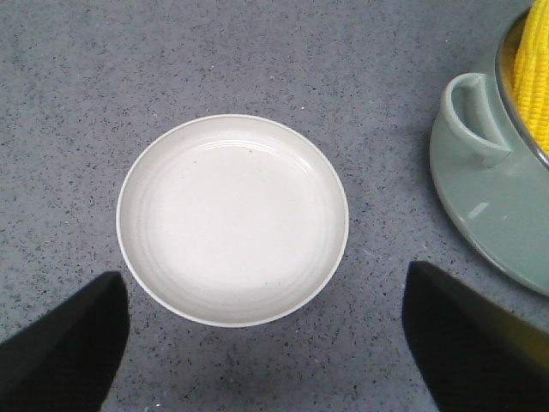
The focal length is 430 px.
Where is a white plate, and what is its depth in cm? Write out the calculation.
Pixel: (233, 212)
Opposite edges: (117, 220), (347, 220)
Size in the image = 347 - 117 = 230 px
Actual size ~ 19.0 cm
Distance from the camera = focal length * actual size / size in the image = 430 * 19.0 / 230 = 35.5 cm
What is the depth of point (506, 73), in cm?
31.6
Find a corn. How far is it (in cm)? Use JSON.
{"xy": [530, 81], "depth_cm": 31.7}
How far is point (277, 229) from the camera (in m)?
0.370
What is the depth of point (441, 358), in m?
0.101
